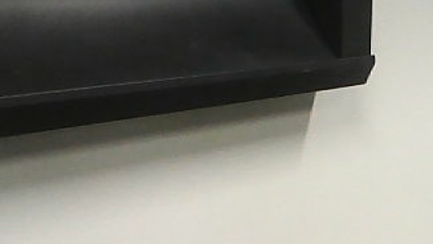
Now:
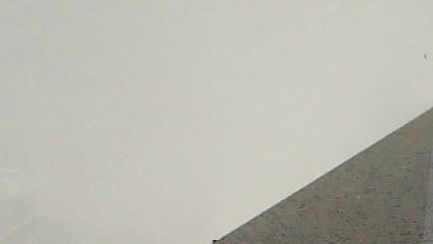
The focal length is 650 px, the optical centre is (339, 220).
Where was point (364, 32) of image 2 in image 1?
out of view
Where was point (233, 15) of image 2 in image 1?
[375, 212]
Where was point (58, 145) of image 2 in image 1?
out of view
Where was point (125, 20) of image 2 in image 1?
[307, 221]
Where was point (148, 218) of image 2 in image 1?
out of view
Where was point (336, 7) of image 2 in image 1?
out of view
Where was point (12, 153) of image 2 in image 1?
out of view
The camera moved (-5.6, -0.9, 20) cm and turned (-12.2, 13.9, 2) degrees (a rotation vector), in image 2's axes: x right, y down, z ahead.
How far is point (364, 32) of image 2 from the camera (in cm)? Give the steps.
Same point in image 1: out of view, so can't triangulate
Estimated depth: about 58.0 cm
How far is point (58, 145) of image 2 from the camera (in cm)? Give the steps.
Same point in image 1: out of view, so can't triangulate
Estimated depth: about 36.8 cm
